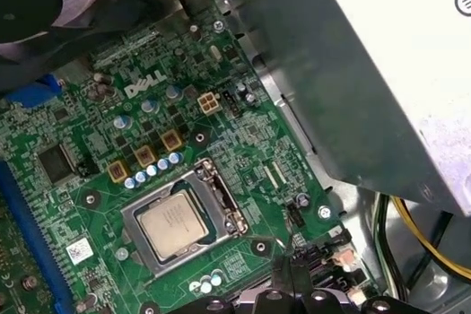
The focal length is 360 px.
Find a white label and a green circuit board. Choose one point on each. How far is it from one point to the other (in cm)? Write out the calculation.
White label: at (80, 250), depth ≈ 20.9 cm
Green circuit board: at (248, 143), depth ≈ 21.8 cm
Gap across the image ≈ 11.8 cm
Depth gap = 21.8 - 20.9 = 0.9 cm
Straight-line distance = √(gap across the image² + depth gap²) = √(11.8² + 0.9²) = 11.8 cm
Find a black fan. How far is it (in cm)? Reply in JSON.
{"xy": [39, 24], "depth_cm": 13.5}
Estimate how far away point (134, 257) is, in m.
0.208
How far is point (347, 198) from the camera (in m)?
0.224
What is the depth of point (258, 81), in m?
0.221
